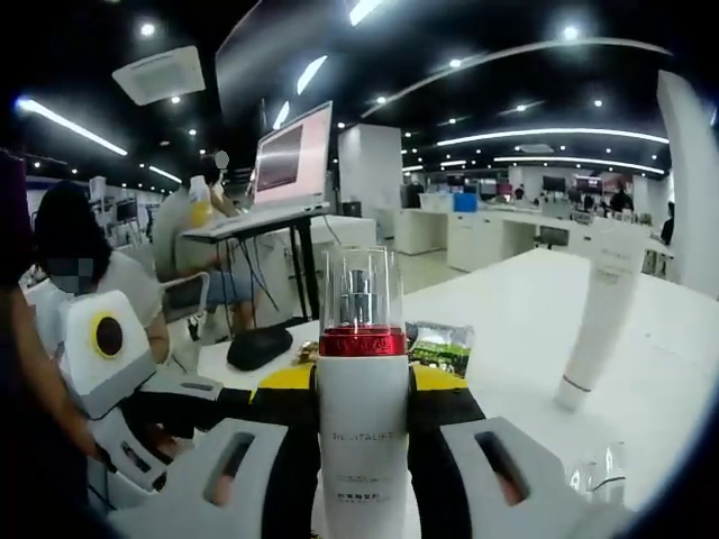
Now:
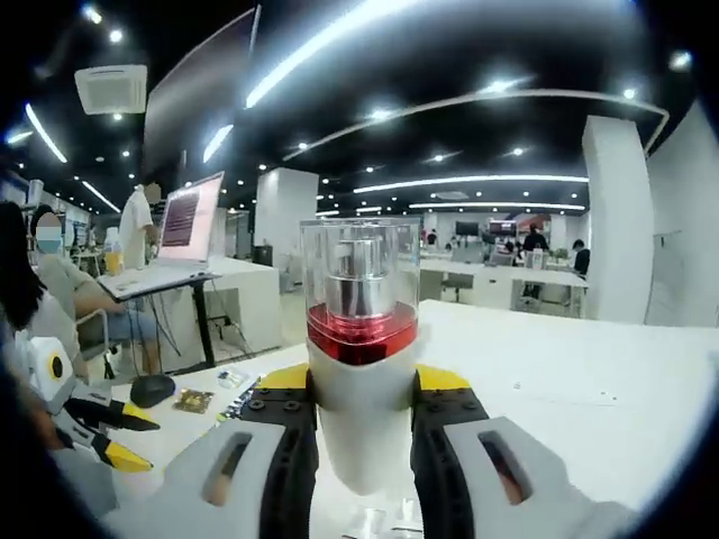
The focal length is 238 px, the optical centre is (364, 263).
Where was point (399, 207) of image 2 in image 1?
[484, 160]
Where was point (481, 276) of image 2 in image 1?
[576, 232]
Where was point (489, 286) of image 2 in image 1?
[584, 243]
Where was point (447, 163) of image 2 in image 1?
[528, 114]
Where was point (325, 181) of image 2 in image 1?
[407, 135]
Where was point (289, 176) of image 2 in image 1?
[370, 132]
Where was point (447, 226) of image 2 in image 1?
[534, 181]
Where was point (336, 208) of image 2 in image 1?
[420, 162]
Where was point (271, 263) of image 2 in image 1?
[362, 217]
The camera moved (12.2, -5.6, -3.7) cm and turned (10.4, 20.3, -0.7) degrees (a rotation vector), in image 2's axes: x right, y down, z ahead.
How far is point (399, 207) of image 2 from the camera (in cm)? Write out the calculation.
In image 1: (484, 160)
Lens distortion: too large to triangulate
Estimated depth ≈ 555.7 cm
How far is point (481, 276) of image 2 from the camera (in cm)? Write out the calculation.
In image 1: (576, 232)
Lens distortion: too large to triangulate
Estimated depth ≈ 209.8 cm
